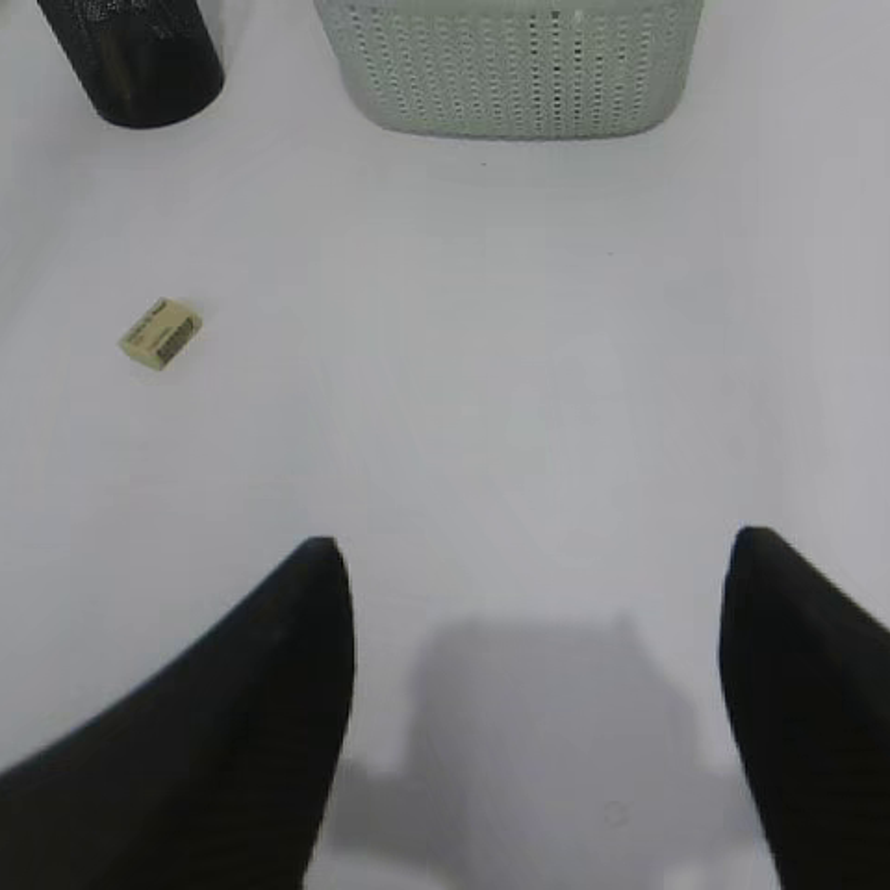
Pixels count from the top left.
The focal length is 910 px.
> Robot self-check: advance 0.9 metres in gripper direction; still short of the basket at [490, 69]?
No.
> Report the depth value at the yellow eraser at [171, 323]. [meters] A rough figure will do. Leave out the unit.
0.43
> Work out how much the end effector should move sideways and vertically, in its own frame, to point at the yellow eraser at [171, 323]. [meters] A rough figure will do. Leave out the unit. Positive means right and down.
[-0.17, 0.07]
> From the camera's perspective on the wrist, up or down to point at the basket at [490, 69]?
up
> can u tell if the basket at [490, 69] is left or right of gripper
left
